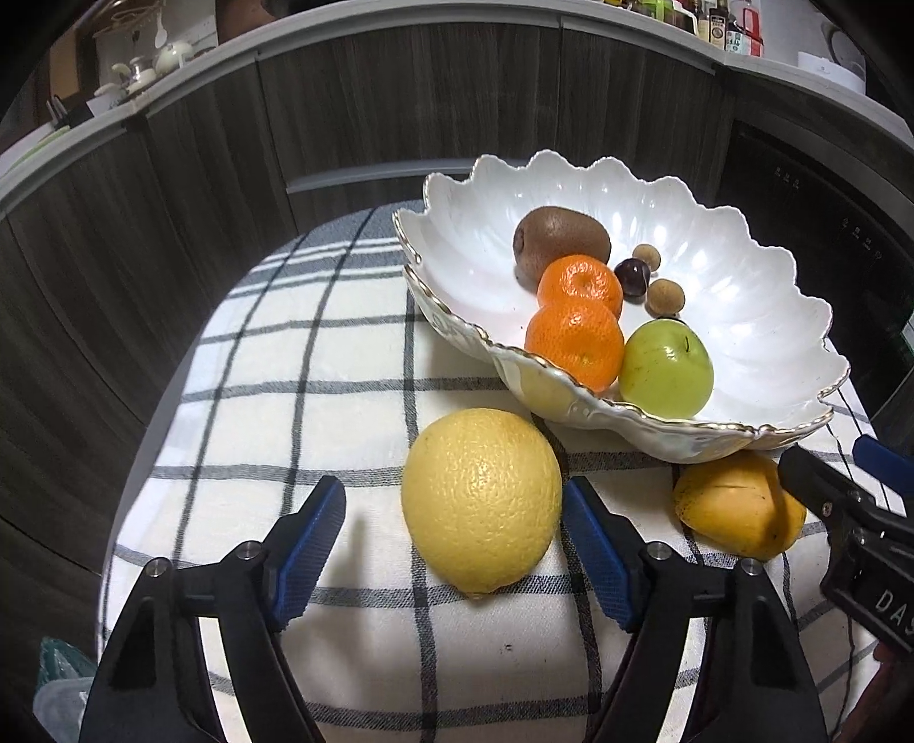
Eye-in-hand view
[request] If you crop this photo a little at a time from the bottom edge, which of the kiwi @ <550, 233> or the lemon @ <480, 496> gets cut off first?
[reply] the lemon
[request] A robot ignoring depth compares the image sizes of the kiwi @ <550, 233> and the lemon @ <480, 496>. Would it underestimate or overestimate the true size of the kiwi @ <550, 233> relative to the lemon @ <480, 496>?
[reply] underestimate
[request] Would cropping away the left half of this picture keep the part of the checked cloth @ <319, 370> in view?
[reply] no
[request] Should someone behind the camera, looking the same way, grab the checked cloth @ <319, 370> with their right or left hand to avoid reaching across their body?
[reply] left
